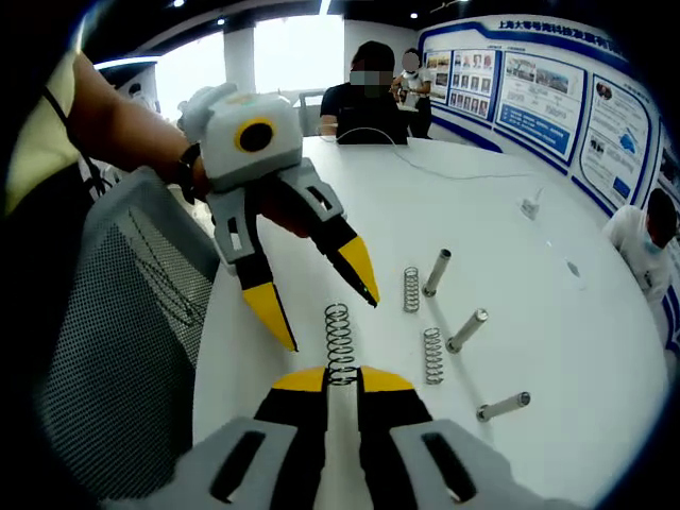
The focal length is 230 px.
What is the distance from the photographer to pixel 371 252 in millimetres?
276

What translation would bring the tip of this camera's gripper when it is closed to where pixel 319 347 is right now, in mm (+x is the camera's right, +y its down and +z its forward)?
(-26, 14, 63)

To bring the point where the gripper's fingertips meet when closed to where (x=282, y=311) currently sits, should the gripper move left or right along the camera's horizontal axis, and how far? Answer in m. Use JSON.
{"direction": "left", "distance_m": 0.043}

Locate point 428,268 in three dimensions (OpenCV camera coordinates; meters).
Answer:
(0.102, 0.007, 0.258)

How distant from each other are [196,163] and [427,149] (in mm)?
674

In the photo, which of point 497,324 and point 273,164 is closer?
point 273,164

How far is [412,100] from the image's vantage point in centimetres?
186.8

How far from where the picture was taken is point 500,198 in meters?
0.417

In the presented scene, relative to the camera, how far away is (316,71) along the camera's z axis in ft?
9.957

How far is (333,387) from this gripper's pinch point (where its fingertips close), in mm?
56

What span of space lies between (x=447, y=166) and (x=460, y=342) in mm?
514

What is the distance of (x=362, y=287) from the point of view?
0.506 ft

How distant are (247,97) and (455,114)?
3812 mm

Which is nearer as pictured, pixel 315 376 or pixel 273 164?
pixel 315 376

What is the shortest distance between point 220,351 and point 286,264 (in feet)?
0.414

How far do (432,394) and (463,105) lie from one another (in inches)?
145.18

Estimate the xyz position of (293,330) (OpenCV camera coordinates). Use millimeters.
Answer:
(-47, 64, 199)

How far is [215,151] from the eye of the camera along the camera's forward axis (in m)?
0.115

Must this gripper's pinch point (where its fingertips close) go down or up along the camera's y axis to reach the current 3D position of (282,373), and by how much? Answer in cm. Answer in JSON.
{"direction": "down", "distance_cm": 3.3}

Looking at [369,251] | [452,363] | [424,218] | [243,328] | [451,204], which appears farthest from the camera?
[451,204]

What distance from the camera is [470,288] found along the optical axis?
0.236 metres

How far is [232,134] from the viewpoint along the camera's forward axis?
0.110 meters

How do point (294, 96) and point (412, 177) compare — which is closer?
point (412, 177)

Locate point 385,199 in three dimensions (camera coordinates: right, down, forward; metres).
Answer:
(0.071, -0.109, 0.372)

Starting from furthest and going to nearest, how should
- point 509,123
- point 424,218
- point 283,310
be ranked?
point 509,123, point 424,218, point 283,310

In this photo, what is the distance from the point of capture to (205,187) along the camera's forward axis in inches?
7.13

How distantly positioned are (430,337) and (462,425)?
0.304 feet
